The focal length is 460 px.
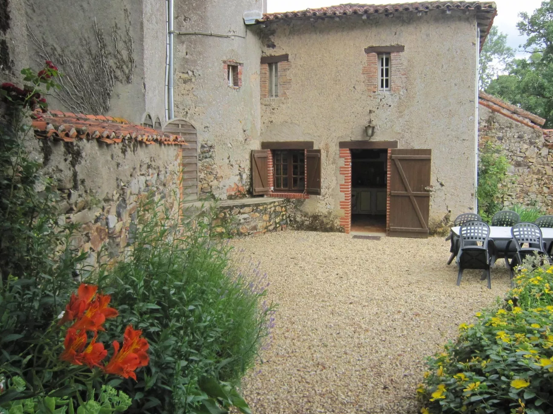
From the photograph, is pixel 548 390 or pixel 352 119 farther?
pixel 352 119

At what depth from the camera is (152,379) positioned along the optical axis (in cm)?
223

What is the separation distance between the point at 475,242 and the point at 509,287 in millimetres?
786

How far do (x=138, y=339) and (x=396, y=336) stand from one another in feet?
12.0

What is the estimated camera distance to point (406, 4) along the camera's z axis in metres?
9.95

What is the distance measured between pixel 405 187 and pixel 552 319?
25.6ft

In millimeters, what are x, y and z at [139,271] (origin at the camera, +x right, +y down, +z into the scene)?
(-831, 392, 2856)

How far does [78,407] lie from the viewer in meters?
1.93

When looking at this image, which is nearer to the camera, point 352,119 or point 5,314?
point 5,314

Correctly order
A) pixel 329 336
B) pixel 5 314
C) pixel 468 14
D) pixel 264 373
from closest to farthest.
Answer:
pixel 5 314
pixel 264 373
pixel 329 336
pixel 468 14

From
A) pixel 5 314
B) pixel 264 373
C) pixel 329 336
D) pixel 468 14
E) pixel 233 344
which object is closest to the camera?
pixel 5 314

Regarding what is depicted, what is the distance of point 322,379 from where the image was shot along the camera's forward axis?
390 centimetres

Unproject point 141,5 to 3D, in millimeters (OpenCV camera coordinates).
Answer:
(-1973, -2952, 6903)

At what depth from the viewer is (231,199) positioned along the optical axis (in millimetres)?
11101

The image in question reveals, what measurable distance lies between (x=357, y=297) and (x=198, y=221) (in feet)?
10.8

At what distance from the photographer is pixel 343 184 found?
36.2ft

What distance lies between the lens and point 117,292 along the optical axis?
109 inches

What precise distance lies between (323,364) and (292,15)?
8.88m

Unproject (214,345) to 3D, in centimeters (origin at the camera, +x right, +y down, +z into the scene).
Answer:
(-41, 92, 306)

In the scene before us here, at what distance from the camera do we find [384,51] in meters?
10.5

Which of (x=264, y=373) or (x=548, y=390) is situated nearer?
(x=548, y=390)

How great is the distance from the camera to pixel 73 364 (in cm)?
168

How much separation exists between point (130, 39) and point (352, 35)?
569 cm
